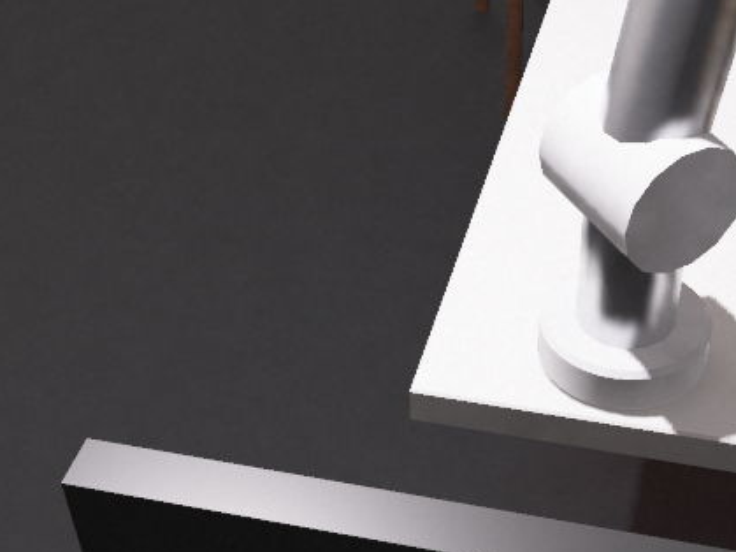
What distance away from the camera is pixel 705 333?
0.893 metres

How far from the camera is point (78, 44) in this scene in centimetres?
271.4

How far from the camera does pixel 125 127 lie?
249.4cm

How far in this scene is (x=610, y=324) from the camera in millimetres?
876

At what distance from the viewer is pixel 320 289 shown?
2137 mm

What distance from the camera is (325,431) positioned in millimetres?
1908

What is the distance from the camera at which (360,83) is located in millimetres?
2570
